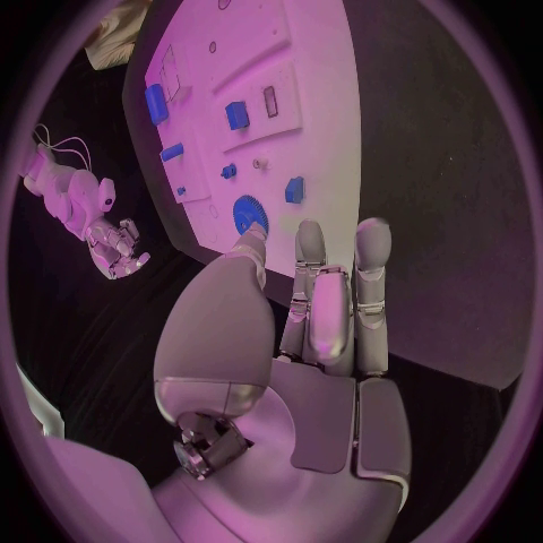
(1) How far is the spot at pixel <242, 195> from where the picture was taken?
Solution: 21.5 centimeters
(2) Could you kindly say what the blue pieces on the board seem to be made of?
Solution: They seem to be made of plastic.
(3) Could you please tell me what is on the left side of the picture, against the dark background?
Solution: Another robotic hand and arm
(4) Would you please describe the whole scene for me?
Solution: A robot's hand reaches toward a pale board that holds several blue parts of different shapes. Another robotic arm is visible off to the side, and the surroundings are dark. Pinkish-purple light tints much of the view.
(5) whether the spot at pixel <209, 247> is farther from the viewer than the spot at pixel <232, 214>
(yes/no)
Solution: yes
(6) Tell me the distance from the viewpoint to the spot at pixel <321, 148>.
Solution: 12.1 centimeters
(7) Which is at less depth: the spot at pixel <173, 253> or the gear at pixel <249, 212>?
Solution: the gear at pixel <249, 212>
